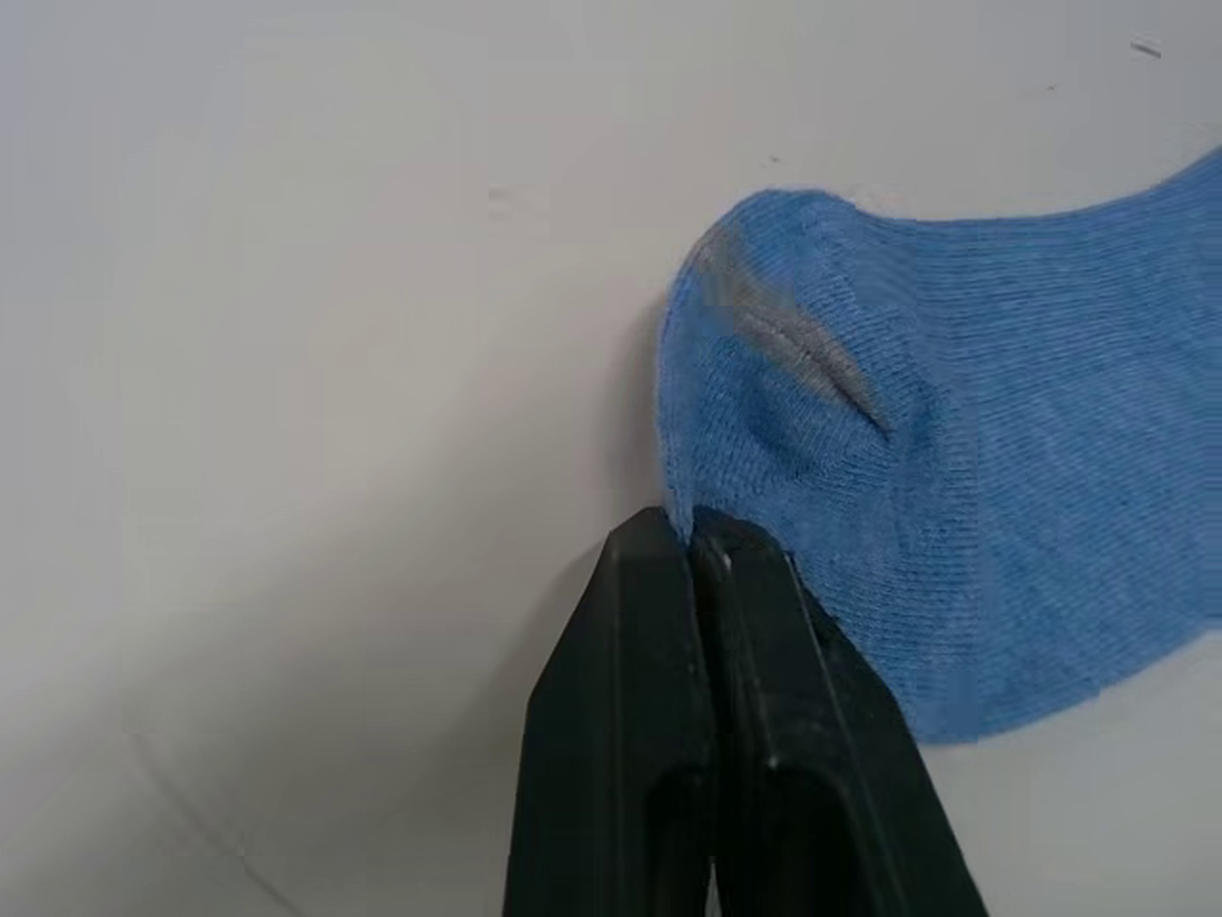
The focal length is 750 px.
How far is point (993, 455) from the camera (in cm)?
11.1
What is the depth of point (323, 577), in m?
0.094
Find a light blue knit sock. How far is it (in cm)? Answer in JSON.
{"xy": [961, 411], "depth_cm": 11.0}
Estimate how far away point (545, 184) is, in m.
0.116
